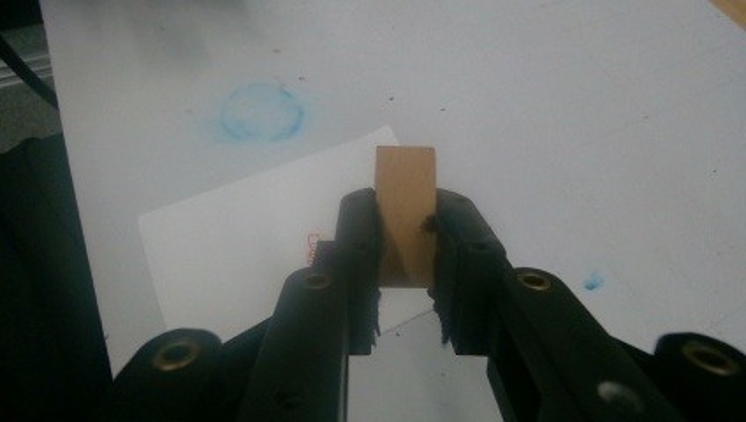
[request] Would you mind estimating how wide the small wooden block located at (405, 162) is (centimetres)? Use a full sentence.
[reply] The small wooden block located at (405, 162) has a width of 1.2cm.
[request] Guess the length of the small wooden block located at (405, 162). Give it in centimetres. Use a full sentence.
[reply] Along its longest axis, the small wooden block located at (405, 162) measures 3.5cm.
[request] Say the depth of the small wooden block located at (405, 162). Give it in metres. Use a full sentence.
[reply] In camera coordinates, the small wooden block located at (405, 162) has a depth of 0.097m.
